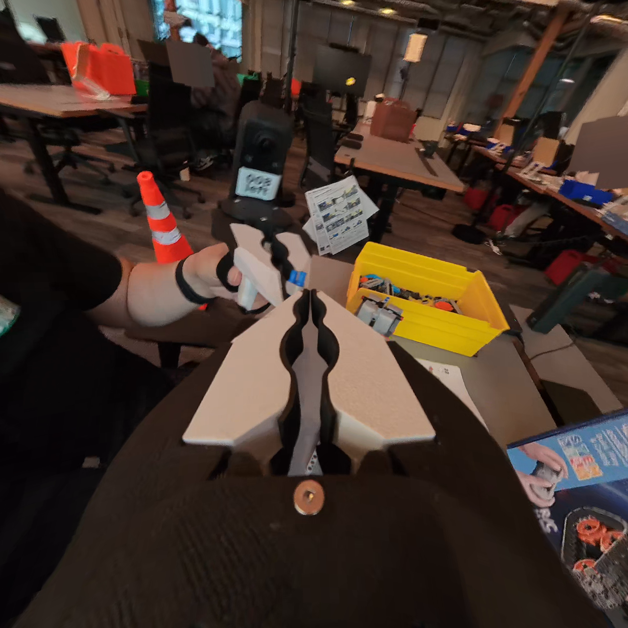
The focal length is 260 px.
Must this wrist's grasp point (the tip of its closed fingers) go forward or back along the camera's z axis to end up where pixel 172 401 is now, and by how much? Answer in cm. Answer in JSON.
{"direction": "back", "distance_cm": 7.9}

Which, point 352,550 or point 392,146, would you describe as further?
point 392,146

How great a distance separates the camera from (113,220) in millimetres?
2034

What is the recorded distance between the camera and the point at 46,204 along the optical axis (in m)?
2.04

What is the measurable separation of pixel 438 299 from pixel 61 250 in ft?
2.41

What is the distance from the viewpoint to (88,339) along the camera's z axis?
1.021 ft

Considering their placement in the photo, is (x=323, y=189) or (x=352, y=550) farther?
(x=323, y=189)

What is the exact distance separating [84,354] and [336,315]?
33.2cm

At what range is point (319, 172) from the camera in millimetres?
2037

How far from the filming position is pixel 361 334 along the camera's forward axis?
99 millimetres

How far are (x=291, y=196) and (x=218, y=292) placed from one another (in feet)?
9.51

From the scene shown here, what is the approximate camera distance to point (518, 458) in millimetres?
369

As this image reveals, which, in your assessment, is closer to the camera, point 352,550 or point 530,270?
point 352,550

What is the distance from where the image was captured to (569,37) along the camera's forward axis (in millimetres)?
4861

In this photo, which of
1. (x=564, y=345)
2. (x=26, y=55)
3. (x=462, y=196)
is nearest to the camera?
(x=564, y=345)

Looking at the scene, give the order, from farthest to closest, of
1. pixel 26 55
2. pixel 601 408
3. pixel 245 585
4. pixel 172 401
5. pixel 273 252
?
pixel 26 55
pixel 601 408
pixel 273 252
pixel 172 401
pixel 245 585

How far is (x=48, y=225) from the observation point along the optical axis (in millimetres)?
309

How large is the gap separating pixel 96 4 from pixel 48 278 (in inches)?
303.66

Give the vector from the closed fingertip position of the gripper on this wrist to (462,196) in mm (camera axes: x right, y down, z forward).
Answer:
(2574, -2027, 4407)

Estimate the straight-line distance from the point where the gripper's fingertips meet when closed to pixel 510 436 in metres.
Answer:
0.48

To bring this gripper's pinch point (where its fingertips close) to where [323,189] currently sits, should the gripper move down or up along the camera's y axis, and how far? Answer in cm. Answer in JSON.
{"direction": "up", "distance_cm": 70.1}

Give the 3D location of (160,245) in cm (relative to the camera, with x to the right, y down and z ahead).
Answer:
(-69.5, -31.0, 119.3)

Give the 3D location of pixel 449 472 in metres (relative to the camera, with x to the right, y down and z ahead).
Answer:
(0.030, 0.035, 0.058)

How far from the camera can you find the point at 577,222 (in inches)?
81.96

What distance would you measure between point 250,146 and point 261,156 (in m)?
0.01

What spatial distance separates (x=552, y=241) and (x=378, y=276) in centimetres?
297.9

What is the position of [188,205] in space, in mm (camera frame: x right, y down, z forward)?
(-1178, -1013, 2468)
